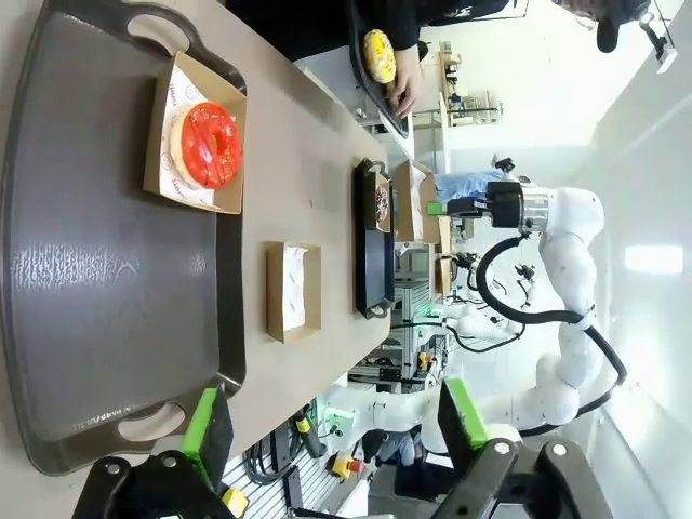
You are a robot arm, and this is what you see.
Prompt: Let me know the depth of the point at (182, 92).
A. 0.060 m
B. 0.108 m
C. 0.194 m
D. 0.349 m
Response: D

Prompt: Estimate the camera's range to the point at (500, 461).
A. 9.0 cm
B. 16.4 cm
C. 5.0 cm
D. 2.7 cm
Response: A

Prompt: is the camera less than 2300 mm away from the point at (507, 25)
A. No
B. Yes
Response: A

